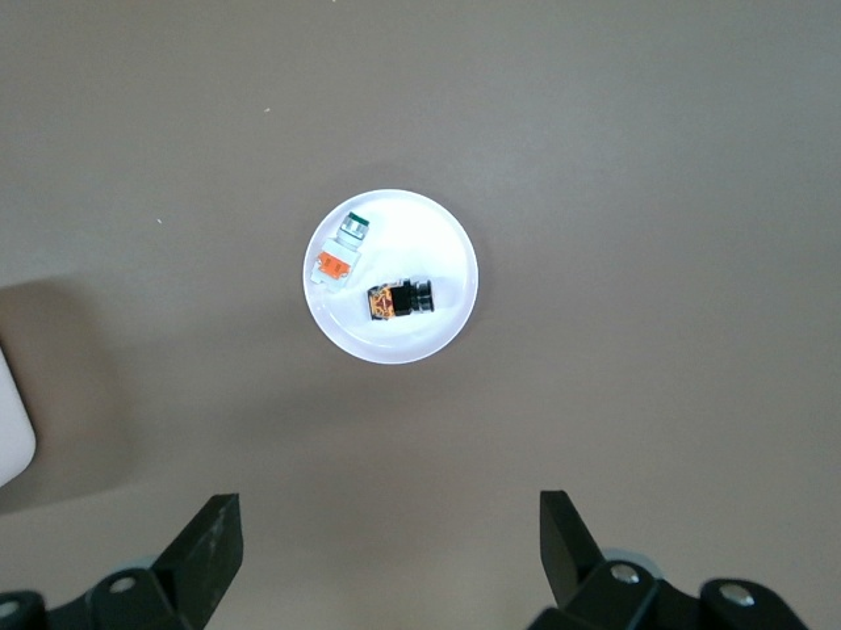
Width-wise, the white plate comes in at 18.5 centimeters.
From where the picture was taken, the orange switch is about 52.8 centimeters away.
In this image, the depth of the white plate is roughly 53.5 centimeters.
